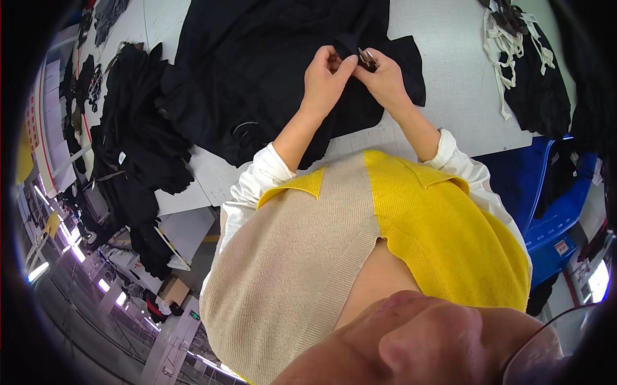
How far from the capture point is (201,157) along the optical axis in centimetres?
58.4

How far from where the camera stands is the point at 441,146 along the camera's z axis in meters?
0.274

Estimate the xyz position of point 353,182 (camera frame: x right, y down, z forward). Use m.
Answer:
(0.045, -0.005, 0.262)

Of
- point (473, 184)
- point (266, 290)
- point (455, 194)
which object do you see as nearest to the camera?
point (266, 290)

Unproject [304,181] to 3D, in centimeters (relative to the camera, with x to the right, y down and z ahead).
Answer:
(-2.1, -0.7, 26.8)

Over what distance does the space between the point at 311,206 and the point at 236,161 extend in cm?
29.6

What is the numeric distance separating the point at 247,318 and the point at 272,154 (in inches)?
9.30

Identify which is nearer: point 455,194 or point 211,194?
point 455,194

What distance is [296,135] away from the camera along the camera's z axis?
0.932 feet

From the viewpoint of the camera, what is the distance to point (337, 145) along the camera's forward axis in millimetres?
493

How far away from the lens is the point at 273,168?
0.299 meters

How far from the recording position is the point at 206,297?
162mm

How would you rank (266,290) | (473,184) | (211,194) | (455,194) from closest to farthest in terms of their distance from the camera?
1. (266,290)
2. (455,194)
3. (473,184)
4. (211,194)

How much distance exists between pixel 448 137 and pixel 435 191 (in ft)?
0.451

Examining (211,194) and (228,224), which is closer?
(228,224)

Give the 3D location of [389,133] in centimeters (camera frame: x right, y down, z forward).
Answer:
(17.3, -13.3, 45.8)

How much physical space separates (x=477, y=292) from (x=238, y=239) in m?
0.267

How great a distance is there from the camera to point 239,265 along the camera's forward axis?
0.192 metres

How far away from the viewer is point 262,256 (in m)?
0.188

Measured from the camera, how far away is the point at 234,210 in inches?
11.33

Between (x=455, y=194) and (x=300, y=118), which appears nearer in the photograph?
(x=455, y=194)

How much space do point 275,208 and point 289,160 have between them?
0.271ft

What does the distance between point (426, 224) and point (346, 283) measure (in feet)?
0.358
